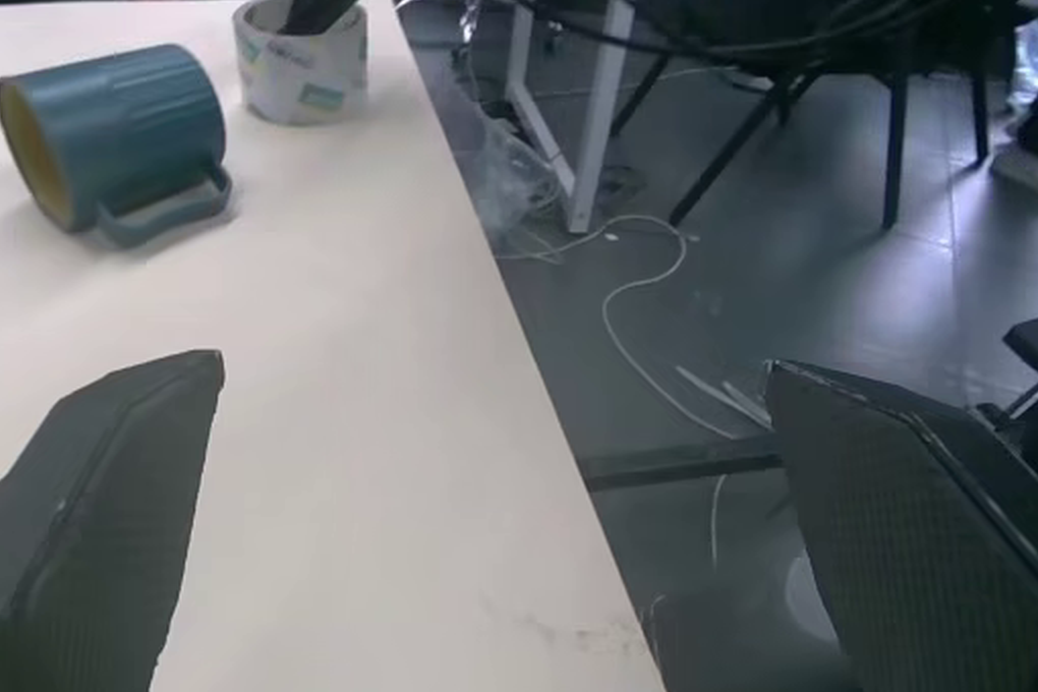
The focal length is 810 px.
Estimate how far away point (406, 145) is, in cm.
55.1
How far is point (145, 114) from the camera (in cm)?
41.8
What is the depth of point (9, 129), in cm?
42.7
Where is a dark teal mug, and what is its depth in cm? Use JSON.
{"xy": [117, 135], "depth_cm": 41.0}
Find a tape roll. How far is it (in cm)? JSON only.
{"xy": [302, 80], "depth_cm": 53.3}
